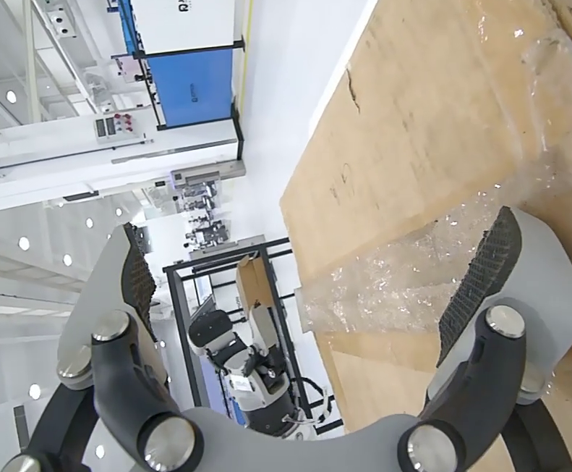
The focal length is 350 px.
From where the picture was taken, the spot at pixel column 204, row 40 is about 358 cm away.
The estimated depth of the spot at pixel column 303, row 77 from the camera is 245 cm.
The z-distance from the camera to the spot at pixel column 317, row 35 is 204 cm.
